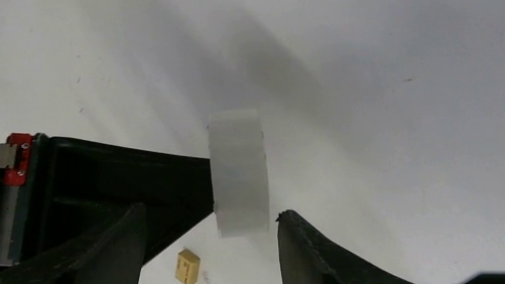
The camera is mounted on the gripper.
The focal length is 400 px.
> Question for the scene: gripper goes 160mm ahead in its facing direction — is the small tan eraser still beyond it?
No
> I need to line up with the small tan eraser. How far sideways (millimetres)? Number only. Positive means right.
-35
